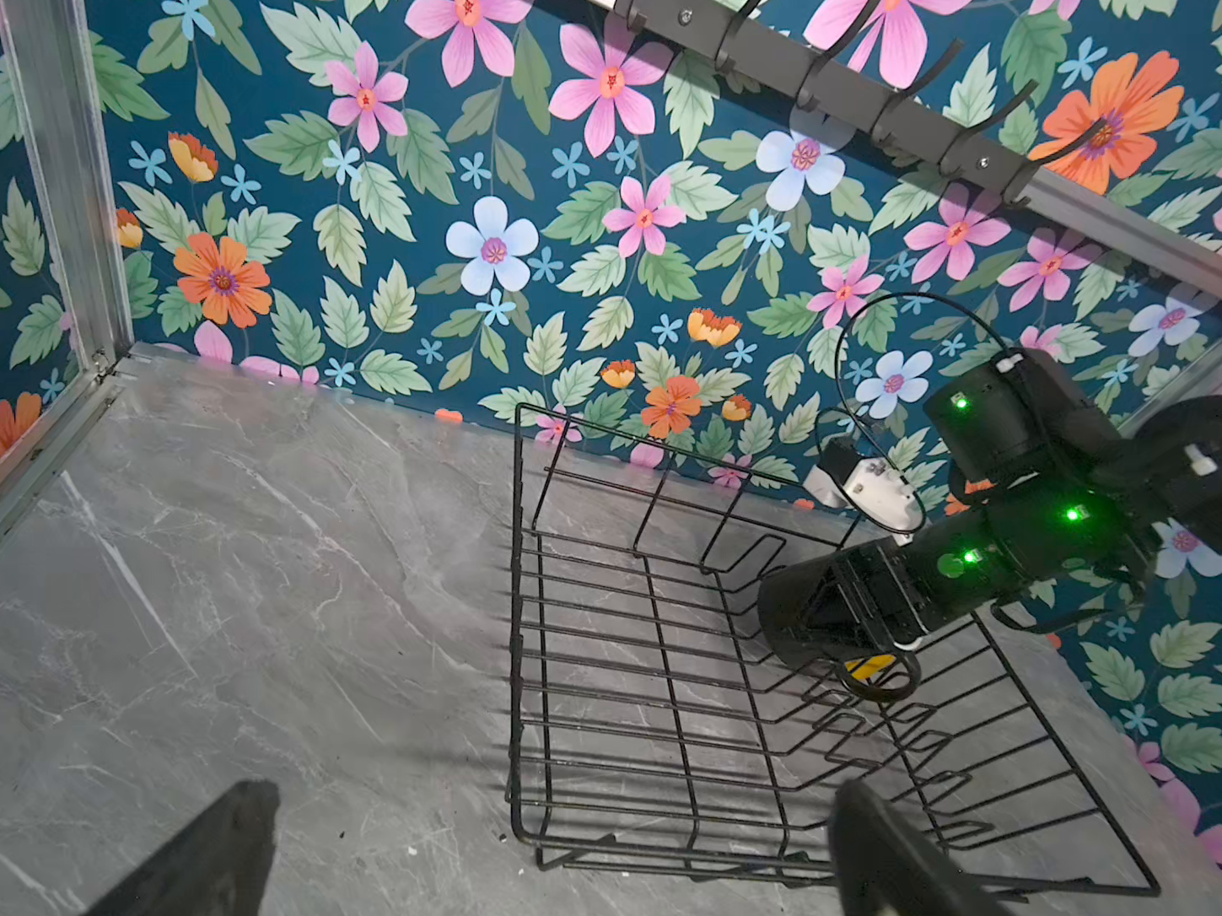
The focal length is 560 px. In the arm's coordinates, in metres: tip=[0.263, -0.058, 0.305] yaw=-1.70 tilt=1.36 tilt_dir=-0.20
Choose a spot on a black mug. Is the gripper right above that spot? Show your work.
Black mug: pixel (810, 614)
Spot straight below the gripper: below the image
Offset right in the image ≈ 0.280 m
Offset up in the image ≈ 0.245 m
Image right, in the arm's axes = (cos(yaw), sin(yaw)) = (cos(-1.70), sin(-1.70)) = (-0.129, -0.992)
Image up, in the arm's axes = (-sin(yaw), cos(yaw)) = (0.992, -0.129)
Move = offset right · image right + offset up · image up = 0.280 · (-0.129, -0.992) + 0.245 · (0.992, -0.129) = (0.207, -0.309) m
New position = tip + move = (0.263, -0.058) + (0.207, -0.309) = (0.470, -0.367) m
Distance to move = √(0.207² + (-0.309)²) = 0.372 m
Lined up (within 0.02 m)? 0.372 ≥ 0.02, so no
